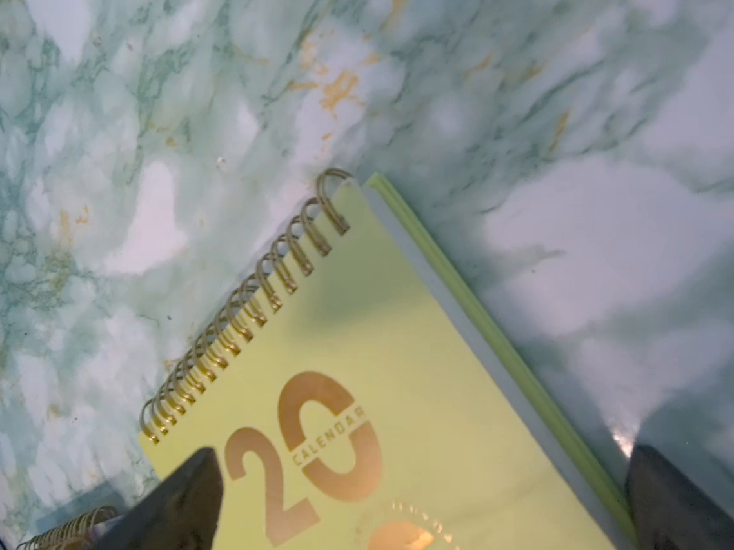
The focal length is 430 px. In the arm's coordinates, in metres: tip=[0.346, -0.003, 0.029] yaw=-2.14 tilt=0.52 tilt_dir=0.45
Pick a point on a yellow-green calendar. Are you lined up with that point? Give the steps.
Yellow-green calendar: pixel (420, 496)
Going straight down, the gripper lands at: (445, 426)
Offset right in the image ≈ -0.007 m
Offset up in the image ≈ -0.025 m
Image right, in the arm's axes = (cos(yaw), sin(yaw)) = (cos(-2.14), sin(-2.14)) = (-0.539, -0.842)
Image up, in the arm's axes = (-sin(yaw), cos(yaw)) = (0.842, -0.539)
Move = offset right × image right + offset up × image up = -0.007 × (-0.539, -0.842) + (-0.025) × (0.842, -0.539) = (-0.017, 0.019) m
Target = tip + move = (0.346, -0.003) + (-0.017, 0.019) = (0.329, 0.016) m
Distance to move = √((-0.017)² + 0.019²) = 0.025 m
Lined up (within 0.02 m)? 0.025 ≥ 0.02, so no
